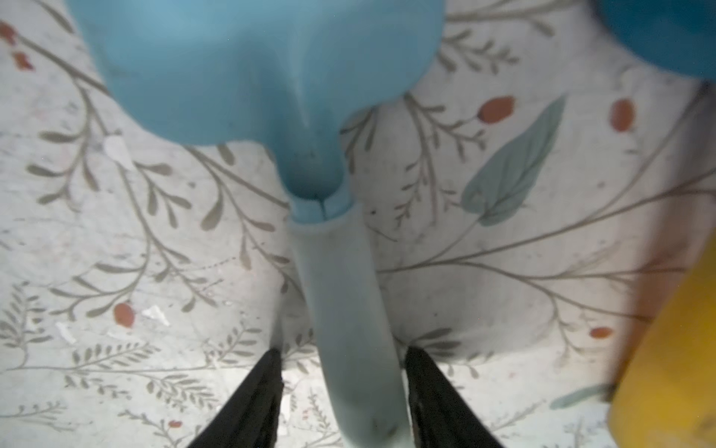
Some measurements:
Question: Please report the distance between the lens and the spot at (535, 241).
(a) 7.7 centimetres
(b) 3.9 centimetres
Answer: a

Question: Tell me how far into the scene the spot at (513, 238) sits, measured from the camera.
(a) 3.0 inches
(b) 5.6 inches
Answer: a

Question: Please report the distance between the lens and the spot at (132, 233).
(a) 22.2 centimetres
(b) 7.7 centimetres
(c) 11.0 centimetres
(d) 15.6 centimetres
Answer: b

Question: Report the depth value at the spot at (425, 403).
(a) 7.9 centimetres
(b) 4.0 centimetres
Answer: a

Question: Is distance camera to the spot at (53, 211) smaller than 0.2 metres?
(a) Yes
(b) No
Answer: a

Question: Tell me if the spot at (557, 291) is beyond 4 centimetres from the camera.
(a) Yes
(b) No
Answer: a

